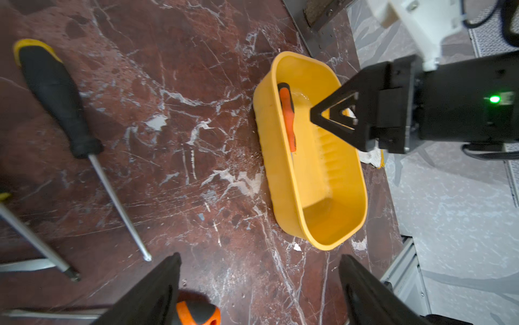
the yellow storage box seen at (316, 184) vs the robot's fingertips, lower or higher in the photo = Higher.
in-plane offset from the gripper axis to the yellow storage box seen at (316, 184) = 0.106 metres right, 0.096 metres down.
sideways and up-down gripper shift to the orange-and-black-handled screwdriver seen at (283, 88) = 0.040 metres right, 0.055 metres up.
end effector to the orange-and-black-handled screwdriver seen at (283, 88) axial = 0.232 metres.
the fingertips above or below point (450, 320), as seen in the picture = Above.
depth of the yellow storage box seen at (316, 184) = 0.329 metres.
